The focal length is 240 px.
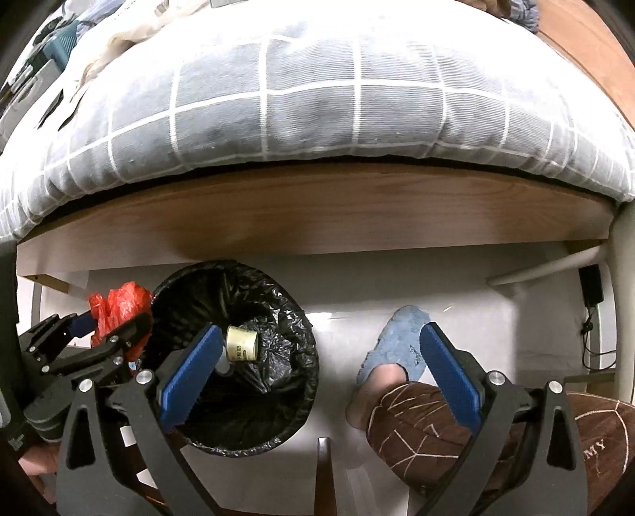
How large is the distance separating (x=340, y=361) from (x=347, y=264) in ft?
0.736

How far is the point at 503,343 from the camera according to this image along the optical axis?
1.685 ft

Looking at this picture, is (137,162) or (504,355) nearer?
(137,162)

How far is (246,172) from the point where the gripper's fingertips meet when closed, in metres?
0.121

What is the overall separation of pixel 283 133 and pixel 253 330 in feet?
1.493

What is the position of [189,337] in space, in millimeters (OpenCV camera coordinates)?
(-248, 146, 389)

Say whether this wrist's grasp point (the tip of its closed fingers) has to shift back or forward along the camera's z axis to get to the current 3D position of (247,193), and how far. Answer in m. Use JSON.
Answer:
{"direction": "forward", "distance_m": 0.052}

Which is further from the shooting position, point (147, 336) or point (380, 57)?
point (147, 336)

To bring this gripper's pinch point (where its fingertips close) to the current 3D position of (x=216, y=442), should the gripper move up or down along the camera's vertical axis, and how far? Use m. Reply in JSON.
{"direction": "down", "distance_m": 0.223}

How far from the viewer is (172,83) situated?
0.282 ft

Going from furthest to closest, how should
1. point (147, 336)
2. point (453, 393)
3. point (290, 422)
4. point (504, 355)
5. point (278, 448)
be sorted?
point (504, 355) → point (278, 448) → point (290, 422) → point (147, 336) → point (453, 393)

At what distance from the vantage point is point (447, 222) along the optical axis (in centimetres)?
25.0

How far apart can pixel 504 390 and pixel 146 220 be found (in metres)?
0.286

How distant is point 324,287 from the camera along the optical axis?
557 millimetres

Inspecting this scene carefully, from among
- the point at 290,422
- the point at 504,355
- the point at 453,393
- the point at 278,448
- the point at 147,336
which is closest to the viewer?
the point at 453,393

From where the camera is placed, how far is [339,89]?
0.099 metres

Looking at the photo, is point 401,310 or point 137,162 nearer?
point 137,162

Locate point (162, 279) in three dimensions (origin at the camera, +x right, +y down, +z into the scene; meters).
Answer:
(-0.439, 0.057, 0.560)

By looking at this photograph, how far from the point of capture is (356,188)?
18.6 centimetres

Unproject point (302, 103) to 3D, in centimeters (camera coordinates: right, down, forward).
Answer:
(-1.0, -7.6, 10.2)

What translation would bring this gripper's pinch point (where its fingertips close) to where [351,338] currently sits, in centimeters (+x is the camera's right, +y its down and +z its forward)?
(6.0, 14.1, 39.5)

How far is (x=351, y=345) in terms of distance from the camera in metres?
0.521

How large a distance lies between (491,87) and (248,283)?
33.9 cm

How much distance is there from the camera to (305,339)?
0.280m

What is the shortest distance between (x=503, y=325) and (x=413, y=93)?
68.0 centimetres

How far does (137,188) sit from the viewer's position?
0.539 ft

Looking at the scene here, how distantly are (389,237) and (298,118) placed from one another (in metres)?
0.201
